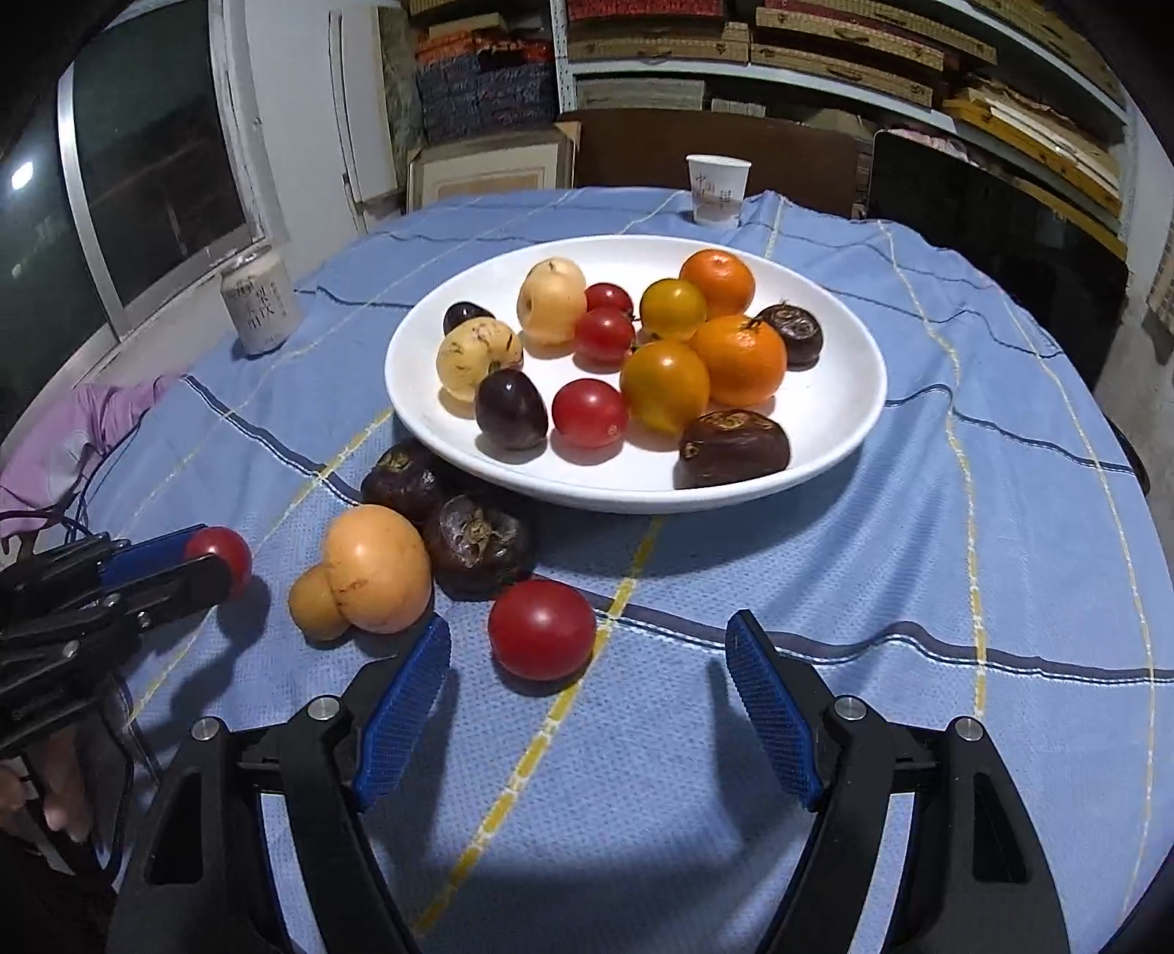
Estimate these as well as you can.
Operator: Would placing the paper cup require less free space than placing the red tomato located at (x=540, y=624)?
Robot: no
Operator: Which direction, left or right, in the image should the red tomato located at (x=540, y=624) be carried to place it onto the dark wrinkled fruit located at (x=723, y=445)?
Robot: right
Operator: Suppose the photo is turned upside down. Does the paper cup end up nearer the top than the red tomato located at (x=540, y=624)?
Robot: no
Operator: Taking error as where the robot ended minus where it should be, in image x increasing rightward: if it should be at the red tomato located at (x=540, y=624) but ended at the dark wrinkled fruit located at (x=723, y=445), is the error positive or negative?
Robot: positive
